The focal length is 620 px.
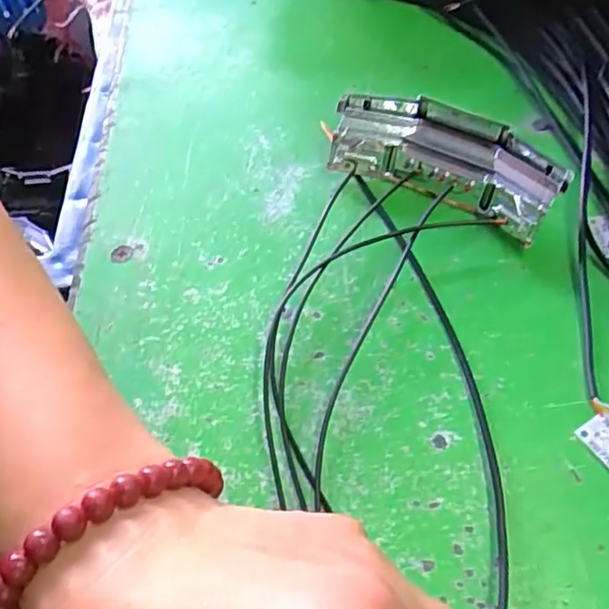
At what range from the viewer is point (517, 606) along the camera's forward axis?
0.187 metres

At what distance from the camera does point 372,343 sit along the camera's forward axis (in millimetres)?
236

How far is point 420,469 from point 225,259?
117mm

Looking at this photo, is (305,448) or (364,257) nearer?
(305,448)

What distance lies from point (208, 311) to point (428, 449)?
10.1 centimetres

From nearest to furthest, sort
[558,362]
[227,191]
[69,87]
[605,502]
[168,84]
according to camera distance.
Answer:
[605,502], [558,362], [227,191], [168,84], [69,87]

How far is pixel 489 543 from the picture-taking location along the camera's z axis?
0.197 meters

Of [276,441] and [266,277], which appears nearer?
[276,441]

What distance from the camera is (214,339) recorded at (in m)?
0.244

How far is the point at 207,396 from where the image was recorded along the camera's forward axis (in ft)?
0.757

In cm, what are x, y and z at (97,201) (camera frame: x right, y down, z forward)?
(-9.6, -4.8, 28.7)

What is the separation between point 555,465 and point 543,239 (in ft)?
0.303

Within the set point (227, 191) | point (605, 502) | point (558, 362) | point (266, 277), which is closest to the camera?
point (605, 502)

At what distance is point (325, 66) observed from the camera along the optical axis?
33.1 centimetres

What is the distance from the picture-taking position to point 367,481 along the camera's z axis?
210 mm

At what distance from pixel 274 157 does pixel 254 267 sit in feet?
0.215

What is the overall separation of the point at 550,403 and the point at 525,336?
0.028 m

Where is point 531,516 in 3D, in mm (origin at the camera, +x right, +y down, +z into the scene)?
(73, 68, 201)

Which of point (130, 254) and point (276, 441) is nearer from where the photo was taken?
point (276, 441)

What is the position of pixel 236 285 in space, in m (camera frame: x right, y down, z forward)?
(-0.028, -0.008, 0.257)

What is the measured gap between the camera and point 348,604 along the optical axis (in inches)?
5.32

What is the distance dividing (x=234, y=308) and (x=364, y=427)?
7.1 centimetres

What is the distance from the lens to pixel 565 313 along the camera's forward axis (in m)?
0.240
